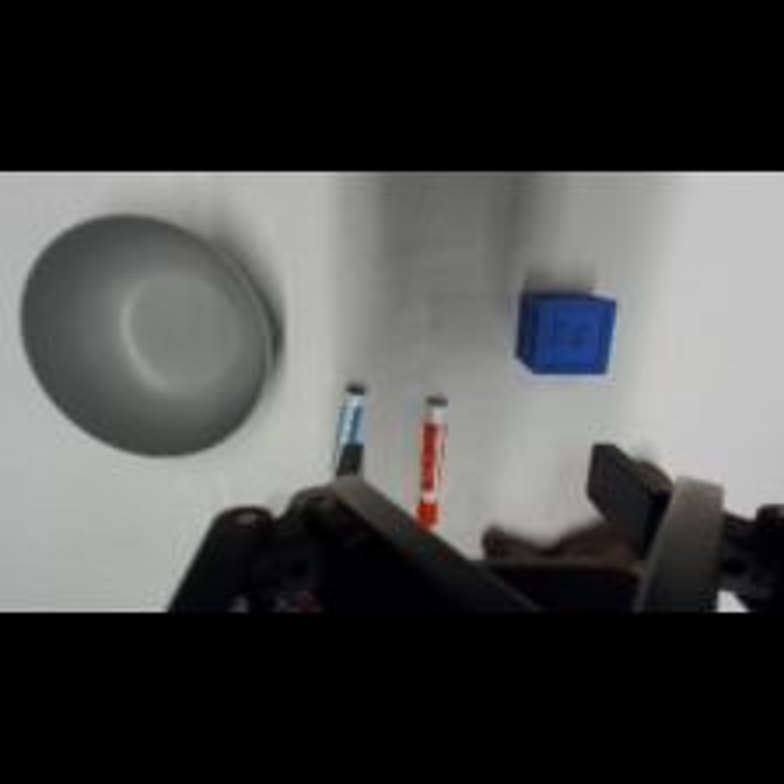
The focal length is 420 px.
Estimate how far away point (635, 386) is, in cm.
36.6
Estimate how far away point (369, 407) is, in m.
0.374
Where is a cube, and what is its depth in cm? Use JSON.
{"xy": [558, 334], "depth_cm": 30.3}
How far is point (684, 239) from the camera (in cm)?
33.3
